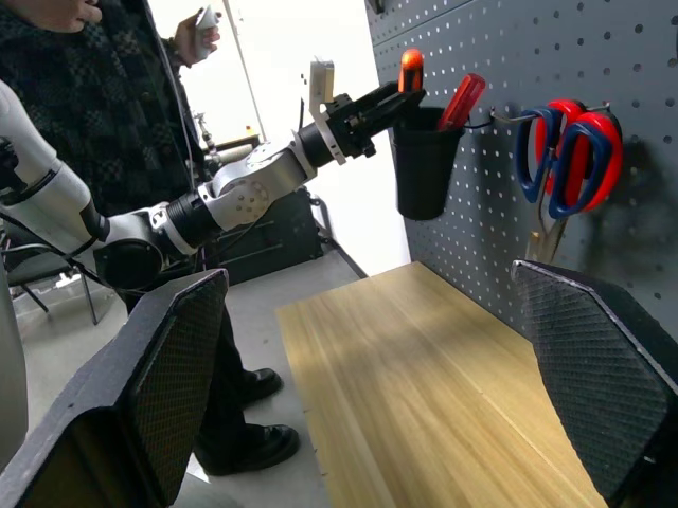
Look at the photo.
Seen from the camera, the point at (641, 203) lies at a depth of 32.2 centimetres.
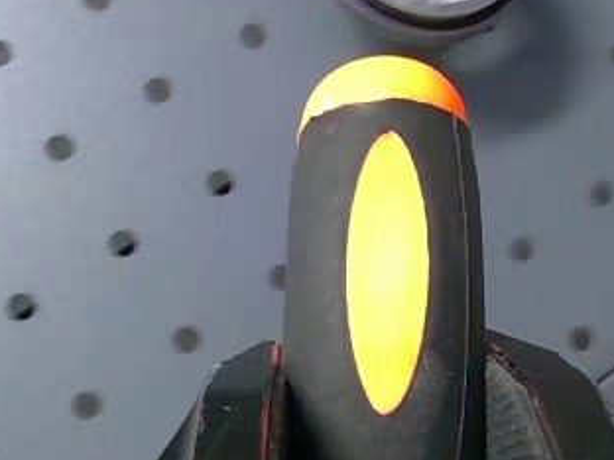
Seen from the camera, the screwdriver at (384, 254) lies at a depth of 8.7 centimetres.
